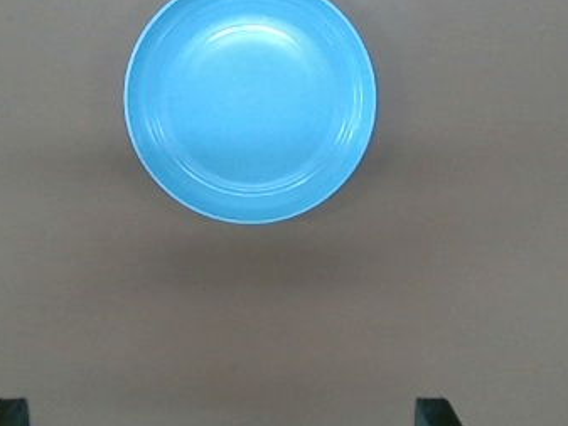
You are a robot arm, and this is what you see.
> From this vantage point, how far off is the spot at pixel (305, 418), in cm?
61.6
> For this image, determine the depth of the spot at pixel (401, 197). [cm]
55.9
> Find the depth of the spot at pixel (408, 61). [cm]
52.5
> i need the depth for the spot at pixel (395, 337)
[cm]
59.5
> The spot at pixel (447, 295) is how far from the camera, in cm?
58.5
